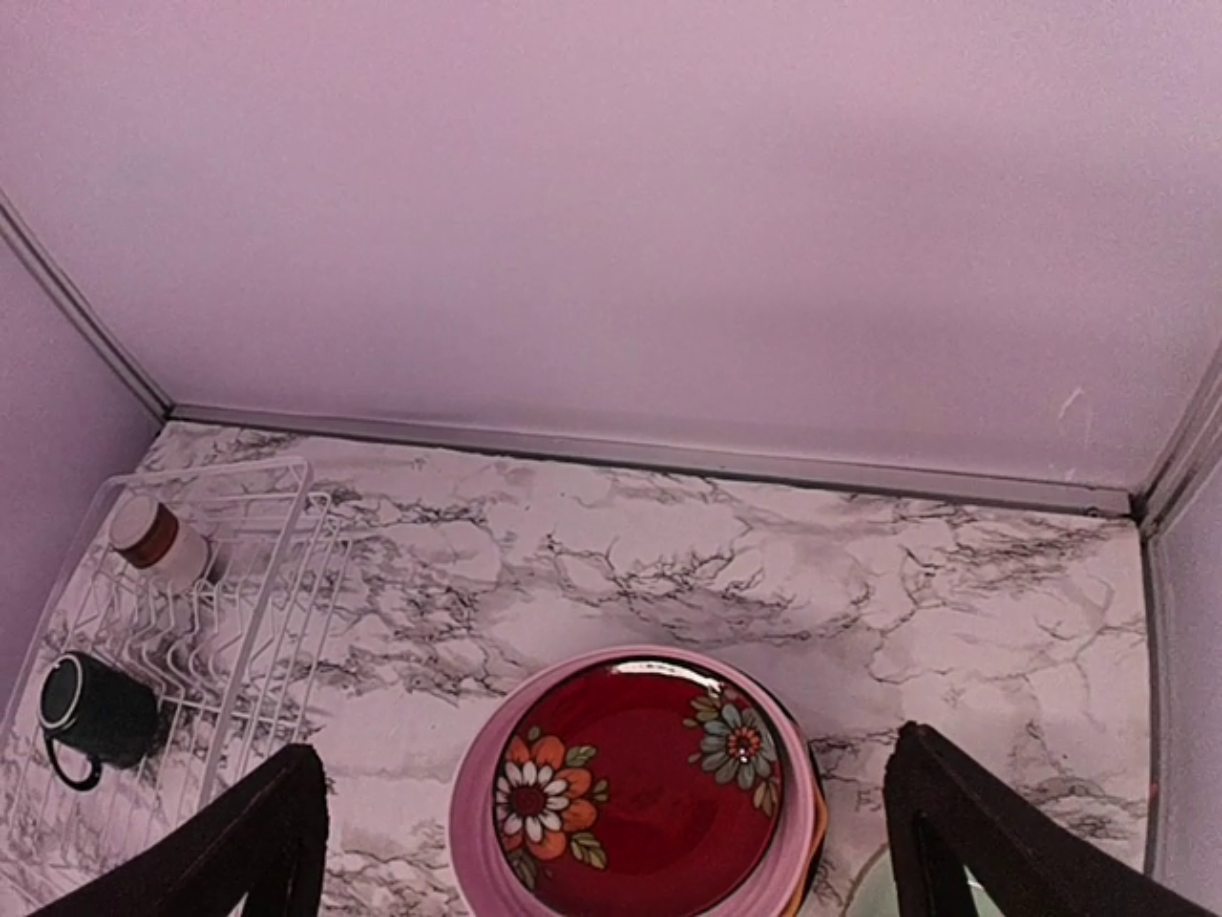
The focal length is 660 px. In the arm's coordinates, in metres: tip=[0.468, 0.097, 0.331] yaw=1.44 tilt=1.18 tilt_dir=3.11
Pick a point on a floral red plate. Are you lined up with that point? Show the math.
Floral red plate: at (638, 788)
Where the gripper would land, going straight down: (716, 873)
Offset right in the image ≈ -0.041 m
Offset up in the image ≈ 0.052 m
Image right, in the arm's axes = (cos(yaw), sin(yaw)) = (cos(1.44), sin(1.44)) = (0.130, 0.991)
Image up, in the arm's axes = (-sin(yaw), cos(yaw)) = (-0.991, 0.130)
Move = offset right × image right + offset up × image up = -0.041 × (0.130, 0.991) + 0.052 × (-0.991, 0.130) = (-0.057, -0.034) m
New position = tip + move = (0.468, 0.097) + (-0.057, -0.034) = (0.411, 0.063) m
Distance to move = √((-0.057)² + (-0.034)²) = 0.066 m
Lined up (within 0.02 m)? 0.066 ≥ 0.02, so no
